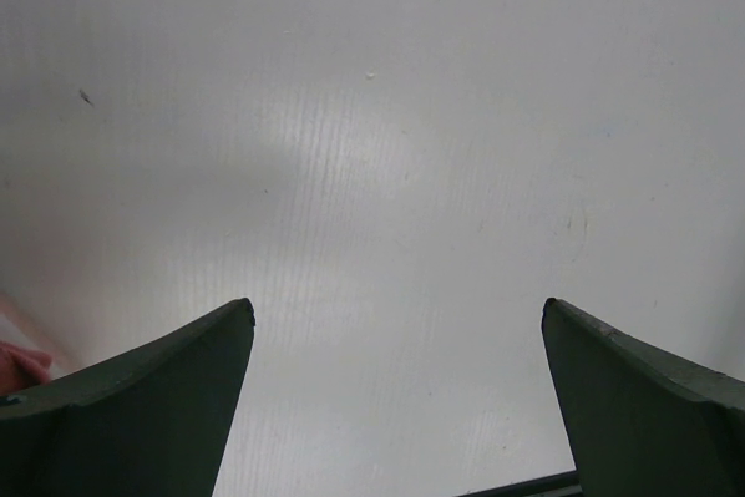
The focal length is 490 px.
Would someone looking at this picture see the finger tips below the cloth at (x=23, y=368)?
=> No.
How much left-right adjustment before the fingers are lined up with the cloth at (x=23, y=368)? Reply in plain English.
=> The side-to-side move that centers the gripper on the cloth at (x=23, y=368) is 94 mm left.
